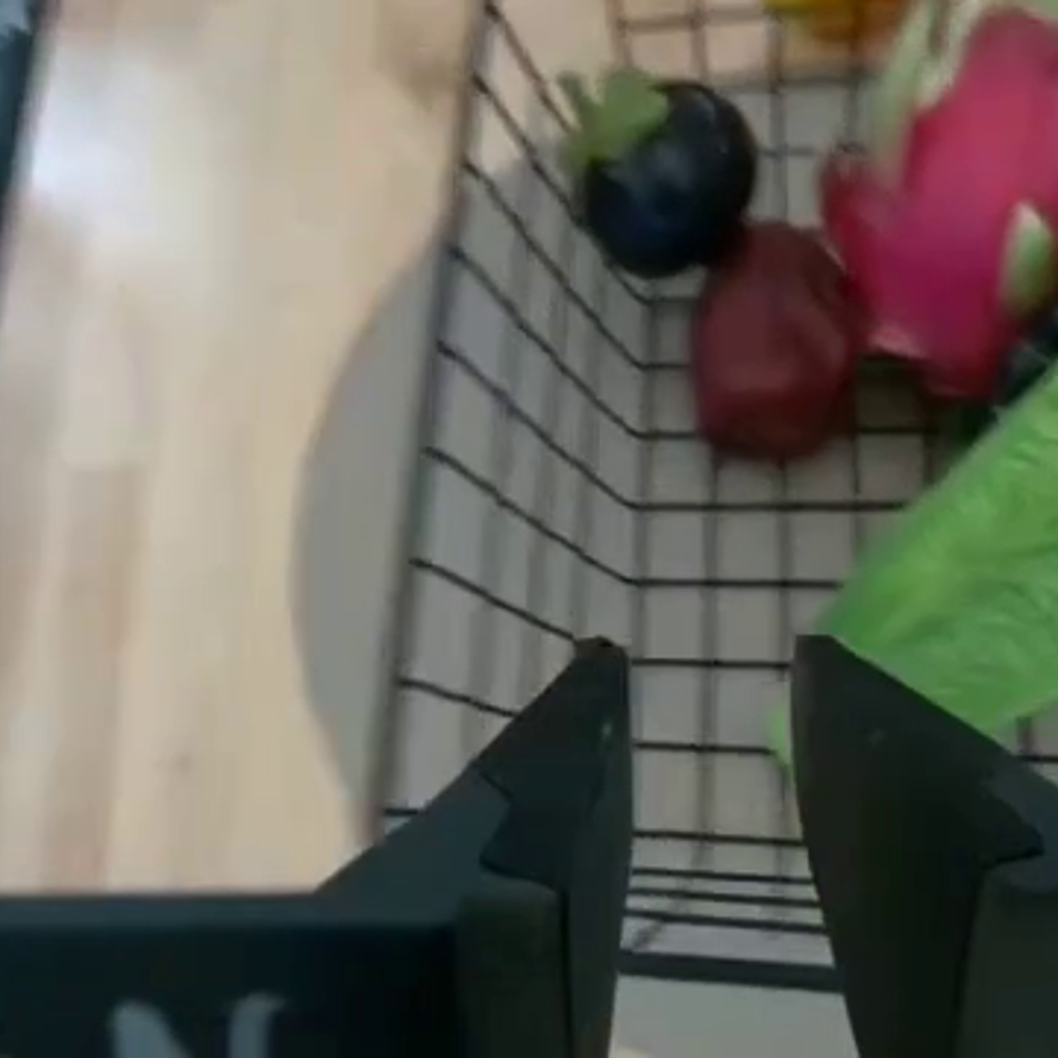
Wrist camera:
Not the length, the width: how wide is the dark round fruit @ x=662, y=195? Reply in plain English. Answer: About 4.0 centimeters across.
The deep red fruit @ x=780, y=324: how long? Reply in plain English. Answer: Maybe 7.5 centimeters.
I'm curious how wide the deep red fruit @ x=780, y=324 is. Reply in plain English. Answer: I'd say 5.2 centimeters.
